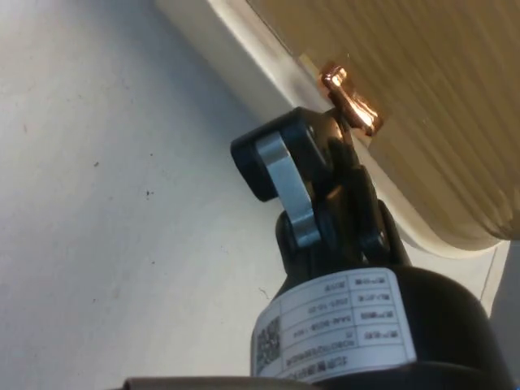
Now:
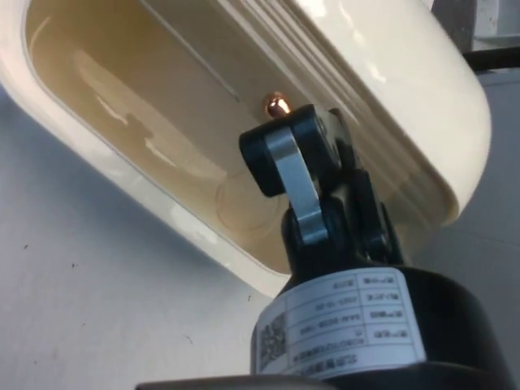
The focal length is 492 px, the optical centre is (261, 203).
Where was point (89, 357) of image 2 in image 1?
[154, 302]
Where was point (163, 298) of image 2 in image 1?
[242, 245]
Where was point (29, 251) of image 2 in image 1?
[99, 171]
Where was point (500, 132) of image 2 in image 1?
out of view
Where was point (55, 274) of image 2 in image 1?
[126, 202]
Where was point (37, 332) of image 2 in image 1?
[100, 268]
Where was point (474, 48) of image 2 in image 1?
out of view
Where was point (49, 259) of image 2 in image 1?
[120, 184]
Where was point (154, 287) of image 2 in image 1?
[234, 231]
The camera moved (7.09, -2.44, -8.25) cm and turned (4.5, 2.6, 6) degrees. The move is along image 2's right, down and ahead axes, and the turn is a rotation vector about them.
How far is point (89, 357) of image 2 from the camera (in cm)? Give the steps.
Match in image 1: (154, 302)
Lens distortion: small
Corrected for the turn = (154, 302) rotated by (-4.5, -2.6, -6) degrees = (141, 356)
Disparity in x = 141 - 89 = 52 px
Pixels from centre = 141 - 261 = -120 px
Depth = (focal length * move right - pixels from centre * move ahead) / disparity = (492 * 7.09 - (-120) * (-8.25)) / 52 = (3488.28 - 990) / 52 = 2498.28 / 52 = 48.0 cm
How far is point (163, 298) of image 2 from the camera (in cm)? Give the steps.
Match in image 1: (242, 245)
Lens distortion: small
Corrected for the turn = (242, 245) rotated by (-4.5, -2.6, -6) degrees = (226, 287)
Disparity in x = 226 - 163 = 63 px
Pixels from centre = 226 - 261 = -35 px
Depth = (focal length * move right - pixels from centre * move ahead) / disparity = (492 * 7.09 - (-35) * (-8.25)) / 63 = (3488.28 - 288.75) / 63 = 3199.53 / 63 = 50.8 cm
